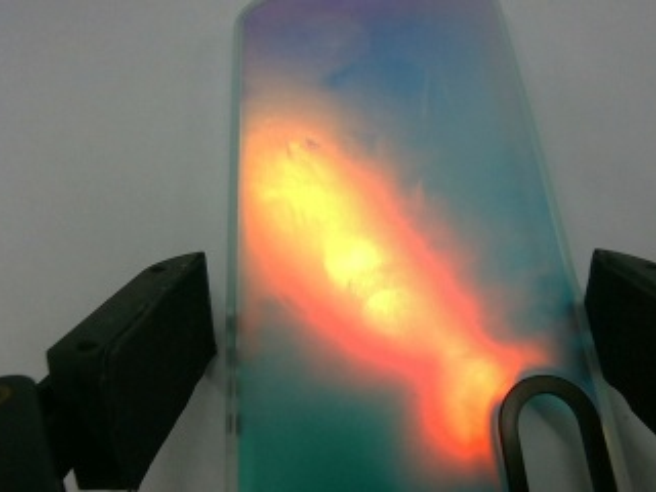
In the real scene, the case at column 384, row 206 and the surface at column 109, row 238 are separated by 0.07 meters, point to point.
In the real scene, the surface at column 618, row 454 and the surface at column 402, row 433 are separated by 0.04 meters, point to point.
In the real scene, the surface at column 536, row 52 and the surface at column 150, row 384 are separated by 0.13 meters, point to point.
